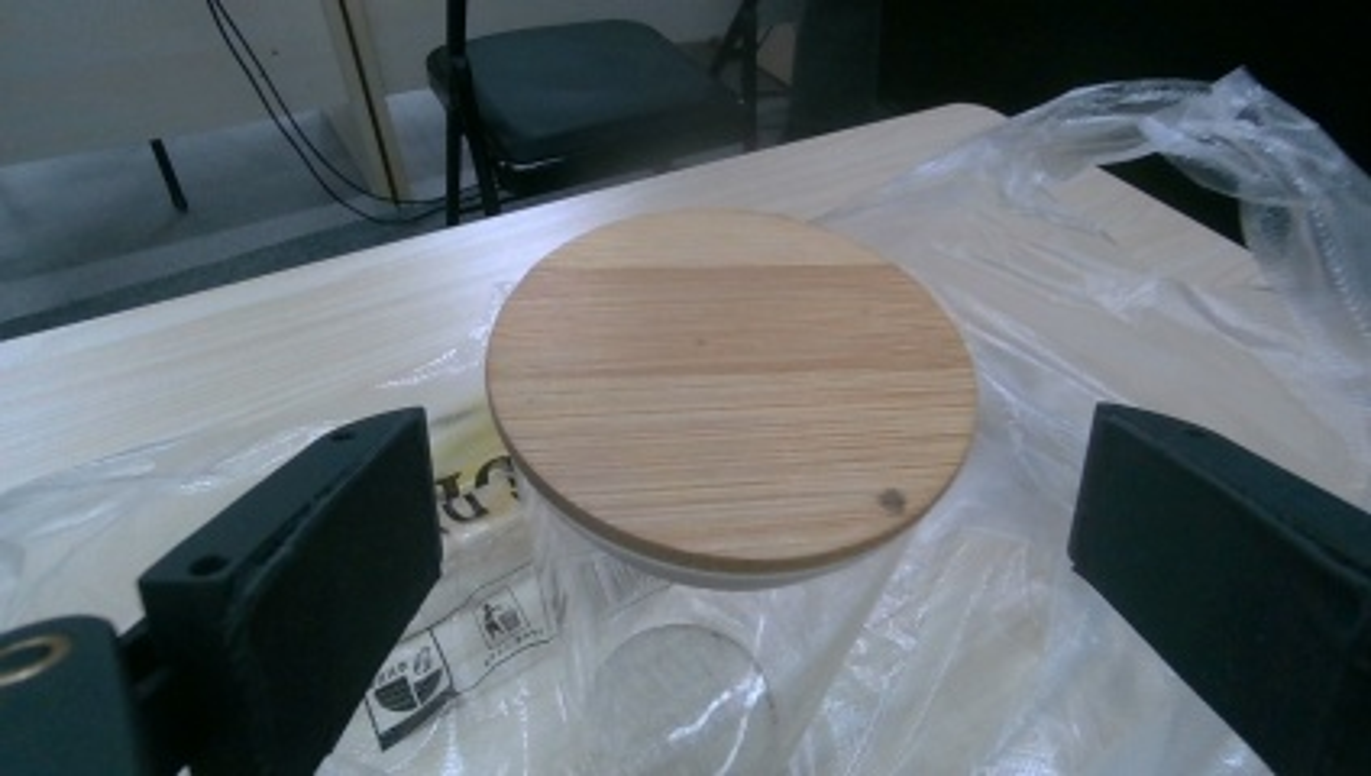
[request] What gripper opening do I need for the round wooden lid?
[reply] 6 cm
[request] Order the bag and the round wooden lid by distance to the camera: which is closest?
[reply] the round wooden lid
